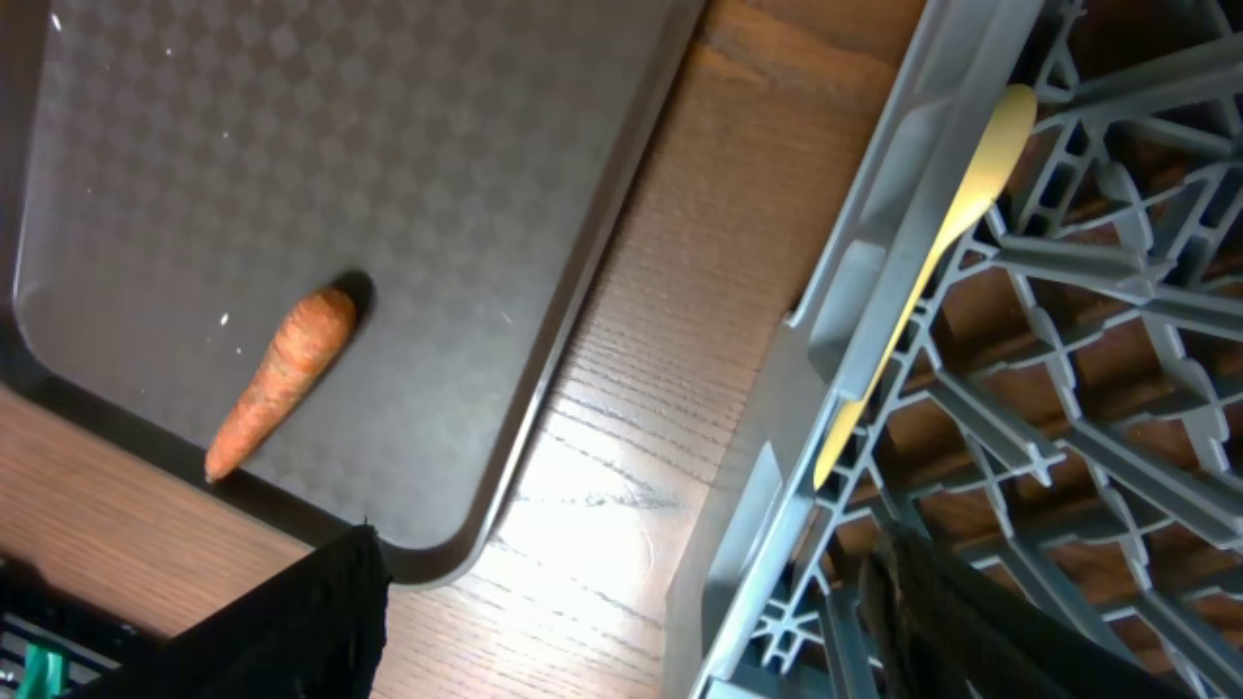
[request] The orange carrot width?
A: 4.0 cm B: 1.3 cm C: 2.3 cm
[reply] C
